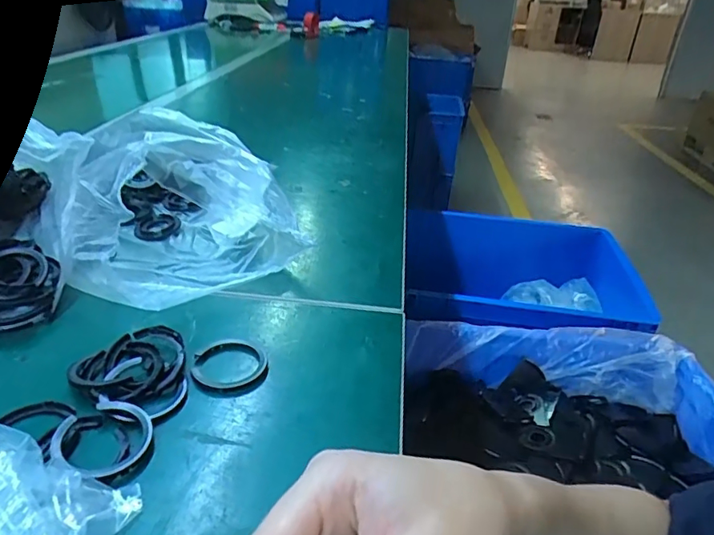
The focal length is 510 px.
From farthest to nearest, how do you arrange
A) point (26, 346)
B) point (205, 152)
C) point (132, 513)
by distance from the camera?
point (205, 152) > point (26, 346) > point (132, 513)

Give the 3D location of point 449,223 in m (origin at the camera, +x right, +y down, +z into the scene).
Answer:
(0.225, -0.106, 1.242)

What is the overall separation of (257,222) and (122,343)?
0.172m

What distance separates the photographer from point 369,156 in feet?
2.346

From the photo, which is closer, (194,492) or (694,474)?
(194,492)

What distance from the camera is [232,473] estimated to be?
0.279 metres

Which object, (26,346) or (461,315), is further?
(461,315)

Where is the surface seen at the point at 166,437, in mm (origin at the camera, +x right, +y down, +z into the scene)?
(-110, 98, 296)

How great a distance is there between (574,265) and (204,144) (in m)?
1.088

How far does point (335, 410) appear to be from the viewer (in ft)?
1.066

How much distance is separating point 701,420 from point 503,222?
59.4 centimetres

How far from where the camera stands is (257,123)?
100.1 cm

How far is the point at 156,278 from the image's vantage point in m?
0.431

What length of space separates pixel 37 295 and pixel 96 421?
0.139 metres

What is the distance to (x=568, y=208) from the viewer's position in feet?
8.082

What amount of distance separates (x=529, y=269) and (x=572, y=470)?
681 mm

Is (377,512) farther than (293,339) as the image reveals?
No

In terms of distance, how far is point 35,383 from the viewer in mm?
320

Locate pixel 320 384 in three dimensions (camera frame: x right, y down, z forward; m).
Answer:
(-0.024, 0.078, 0.340)

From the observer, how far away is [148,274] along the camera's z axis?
43.2 centimetres

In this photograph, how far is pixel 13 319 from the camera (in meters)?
0.365

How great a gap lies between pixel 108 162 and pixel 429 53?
2.015 m

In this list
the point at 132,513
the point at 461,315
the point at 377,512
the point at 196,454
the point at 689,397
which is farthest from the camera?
the point at 461,315
